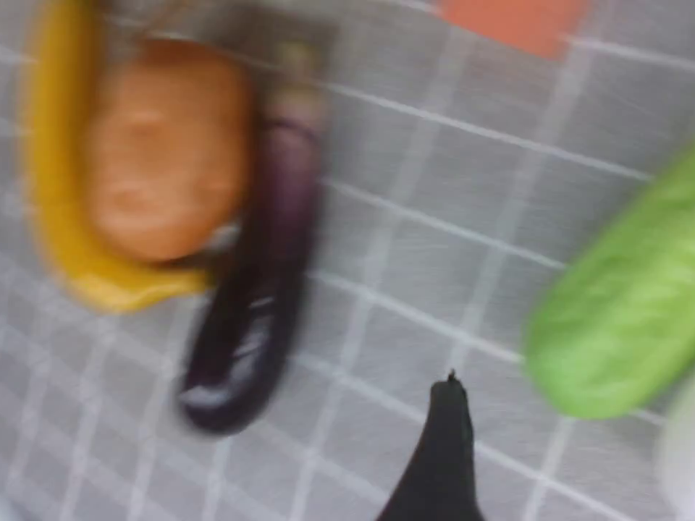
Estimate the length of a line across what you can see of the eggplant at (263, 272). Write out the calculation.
Physical span ≈ 15.3 cm
Edge pixels: (215, 433), (318, 91)
Span in the image = √((318 − 215)² + (433 − 91)²) = 357 px
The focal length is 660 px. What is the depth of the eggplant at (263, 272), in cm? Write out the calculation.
Depth = focal length × physical span / span in the image = 660 × 15.3 / 357 = 28.3 cm
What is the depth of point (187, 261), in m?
0.300
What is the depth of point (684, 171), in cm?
18.3
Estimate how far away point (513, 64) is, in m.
0.241
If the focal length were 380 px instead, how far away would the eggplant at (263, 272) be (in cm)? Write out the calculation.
Depth = focal length × physical span / span in the image = 380 × 15.3 / 357 = 16.3 cm
